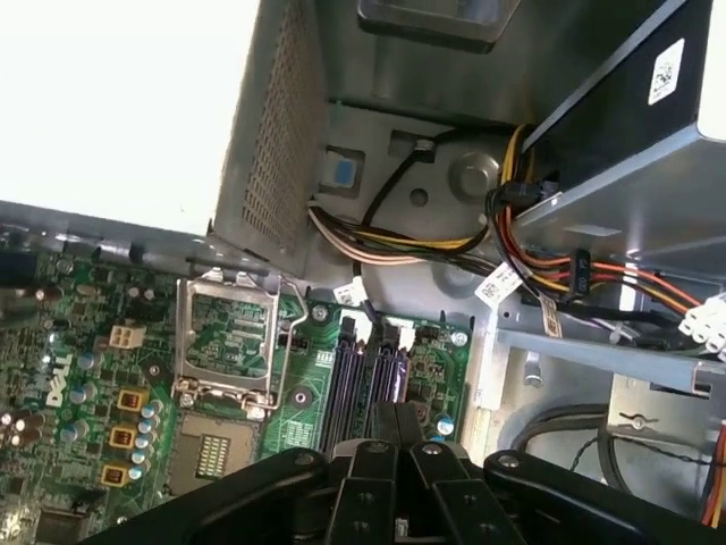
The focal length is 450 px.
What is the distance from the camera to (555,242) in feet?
0.672

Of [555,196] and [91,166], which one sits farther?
[555,196]

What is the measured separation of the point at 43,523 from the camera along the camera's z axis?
21.7 cm

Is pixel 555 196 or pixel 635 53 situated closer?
pixel 635 53

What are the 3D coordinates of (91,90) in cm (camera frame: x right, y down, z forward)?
(-5.4, -3.7, 8.8)

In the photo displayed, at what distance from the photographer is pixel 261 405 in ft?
0.717

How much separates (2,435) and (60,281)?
8.0 centimetres

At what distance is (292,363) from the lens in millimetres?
225

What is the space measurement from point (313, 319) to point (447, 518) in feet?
0.507

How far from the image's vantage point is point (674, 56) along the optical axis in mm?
101

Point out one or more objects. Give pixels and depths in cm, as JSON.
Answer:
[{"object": "ram", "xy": [388, 377], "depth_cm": 22.0}]

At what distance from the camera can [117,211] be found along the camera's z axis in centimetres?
8.7

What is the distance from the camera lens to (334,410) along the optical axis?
0.219 metres

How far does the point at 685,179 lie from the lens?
0.363 ft

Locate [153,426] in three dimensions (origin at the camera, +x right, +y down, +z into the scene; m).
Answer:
(-0.104, 0.073, 0.219)

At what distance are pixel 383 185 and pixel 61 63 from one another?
16.8cm

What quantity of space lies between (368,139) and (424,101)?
0.036 metres

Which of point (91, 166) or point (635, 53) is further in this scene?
point (635, 53)
